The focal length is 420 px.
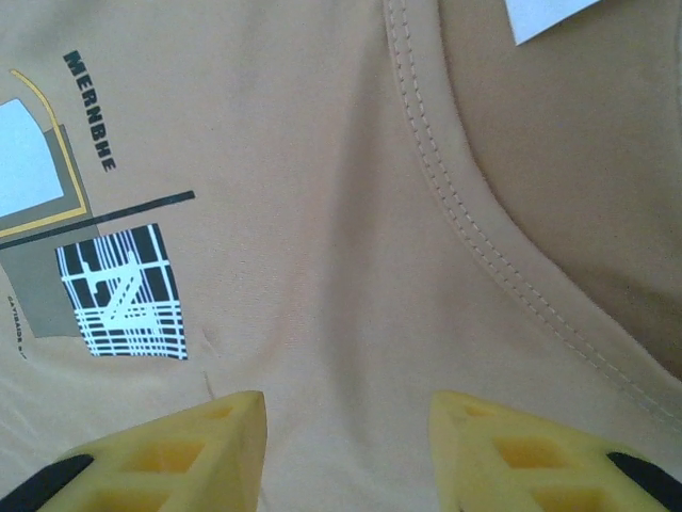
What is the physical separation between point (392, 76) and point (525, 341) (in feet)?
0.259

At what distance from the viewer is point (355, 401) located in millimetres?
142

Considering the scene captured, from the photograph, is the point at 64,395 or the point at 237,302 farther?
the point at 64,395

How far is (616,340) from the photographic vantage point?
101mm

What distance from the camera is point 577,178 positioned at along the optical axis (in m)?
0.097

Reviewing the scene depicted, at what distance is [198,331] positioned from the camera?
0.169 meters

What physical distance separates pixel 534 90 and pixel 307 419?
12.9 centimetres

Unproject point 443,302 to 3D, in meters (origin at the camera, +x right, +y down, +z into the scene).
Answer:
(0.028, 0.014, 0.119)

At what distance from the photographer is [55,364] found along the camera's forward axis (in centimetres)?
22.8

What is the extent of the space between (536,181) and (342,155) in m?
0.053

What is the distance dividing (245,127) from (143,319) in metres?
0.103

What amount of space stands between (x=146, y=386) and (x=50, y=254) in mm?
81

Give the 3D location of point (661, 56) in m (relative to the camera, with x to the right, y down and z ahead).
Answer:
(0.065, -0.040, 0.084)

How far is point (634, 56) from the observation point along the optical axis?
0.283 feet

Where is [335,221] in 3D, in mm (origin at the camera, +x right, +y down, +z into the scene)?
(-3, -10, 128)

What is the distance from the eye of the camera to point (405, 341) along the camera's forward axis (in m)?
0.128

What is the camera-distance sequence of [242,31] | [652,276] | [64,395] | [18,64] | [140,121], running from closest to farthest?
[652,276]
[242,31]
[140,121]
[18,64]
[64,395]

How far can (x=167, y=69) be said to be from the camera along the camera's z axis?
0.141 m

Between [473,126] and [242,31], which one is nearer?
[473,126]

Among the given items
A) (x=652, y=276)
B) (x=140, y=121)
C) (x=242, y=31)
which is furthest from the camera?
(x=140, y=121)

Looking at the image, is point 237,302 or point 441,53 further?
point 237,302

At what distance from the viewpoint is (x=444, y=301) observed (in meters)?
0.119
